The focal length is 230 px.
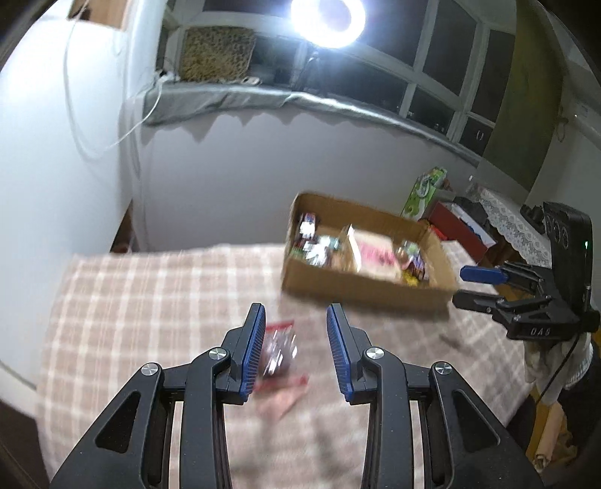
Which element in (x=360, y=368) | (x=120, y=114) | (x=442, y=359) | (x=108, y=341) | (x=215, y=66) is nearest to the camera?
(x=360, y=368)

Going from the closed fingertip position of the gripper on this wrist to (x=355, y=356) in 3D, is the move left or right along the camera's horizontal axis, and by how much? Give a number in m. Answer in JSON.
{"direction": "right", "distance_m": 0.022}

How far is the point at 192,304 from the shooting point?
25.2cm

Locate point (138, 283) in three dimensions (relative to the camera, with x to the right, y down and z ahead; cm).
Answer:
(-20.7, 4.4, 25.0)

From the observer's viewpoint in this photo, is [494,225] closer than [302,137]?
No

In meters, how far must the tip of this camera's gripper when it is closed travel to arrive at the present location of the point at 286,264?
0.136

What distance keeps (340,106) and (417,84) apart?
131.4 centimetres

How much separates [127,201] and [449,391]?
771mm

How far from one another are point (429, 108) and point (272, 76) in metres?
1.376

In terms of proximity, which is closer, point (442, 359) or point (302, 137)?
point (442, 359)

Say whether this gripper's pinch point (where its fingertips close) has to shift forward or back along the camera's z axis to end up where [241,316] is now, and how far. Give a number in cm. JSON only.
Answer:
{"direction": "forward", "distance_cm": 12.6}

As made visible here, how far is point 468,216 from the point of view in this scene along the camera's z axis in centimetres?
86.0

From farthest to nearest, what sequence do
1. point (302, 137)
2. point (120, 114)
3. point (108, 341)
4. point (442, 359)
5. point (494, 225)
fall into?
point (494, 225) → point (302, 137) → point (120, 114) → point (442, 359) → point (108, 341)

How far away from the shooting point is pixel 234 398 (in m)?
0.066

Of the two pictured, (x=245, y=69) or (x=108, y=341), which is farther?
(x=245, y=69)

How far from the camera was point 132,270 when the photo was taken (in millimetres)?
260

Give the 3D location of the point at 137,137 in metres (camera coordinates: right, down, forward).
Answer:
(-0.444, -0.315, 0.476)

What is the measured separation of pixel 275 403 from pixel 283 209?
68.7 centimetres

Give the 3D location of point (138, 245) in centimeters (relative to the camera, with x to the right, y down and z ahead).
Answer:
(-56.4, -1.5, 68.6)

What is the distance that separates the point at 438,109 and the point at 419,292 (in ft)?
6.726

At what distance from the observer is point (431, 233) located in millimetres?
378

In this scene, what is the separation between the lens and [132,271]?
0.850 ft

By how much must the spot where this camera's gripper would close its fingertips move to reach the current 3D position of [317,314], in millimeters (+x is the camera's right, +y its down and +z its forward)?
(26, 46, 150)

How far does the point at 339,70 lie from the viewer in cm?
111.6

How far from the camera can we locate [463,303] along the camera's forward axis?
0.545 ft

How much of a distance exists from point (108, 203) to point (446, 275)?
722 mm

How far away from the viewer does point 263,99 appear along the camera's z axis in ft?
1.741
